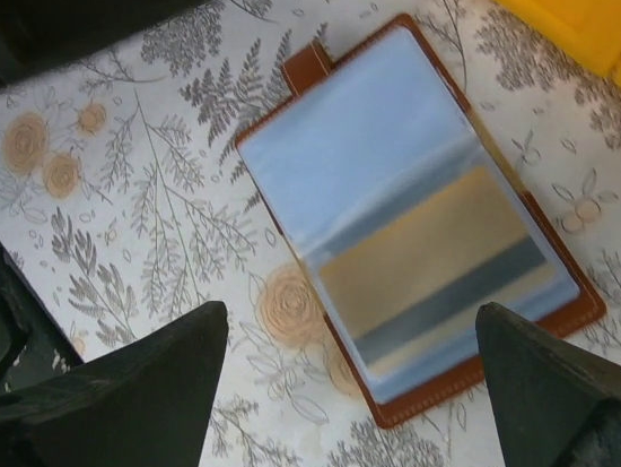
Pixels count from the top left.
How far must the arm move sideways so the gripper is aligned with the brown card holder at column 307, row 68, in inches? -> Best guess: 0.8 in to the left.
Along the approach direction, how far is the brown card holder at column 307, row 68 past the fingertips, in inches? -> Looks like 5.0 in.
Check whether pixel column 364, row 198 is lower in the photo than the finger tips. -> No.
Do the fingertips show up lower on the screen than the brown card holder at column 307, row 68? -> Yes.
